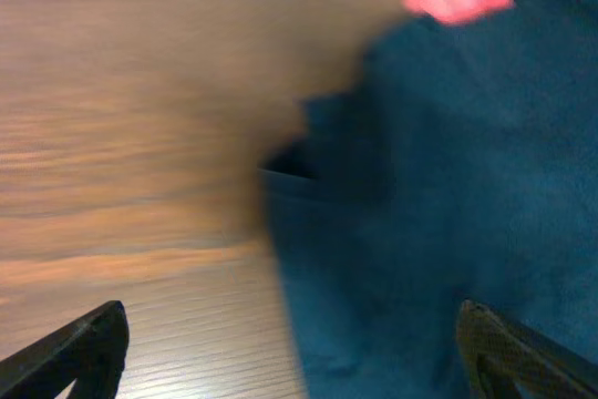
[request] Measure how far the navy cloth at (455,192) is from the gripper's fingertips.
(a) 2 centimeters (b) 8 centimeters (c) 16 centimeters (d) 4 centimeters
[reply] (c)
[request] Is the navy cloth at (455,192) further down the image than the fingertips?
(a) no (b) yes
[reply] (a)
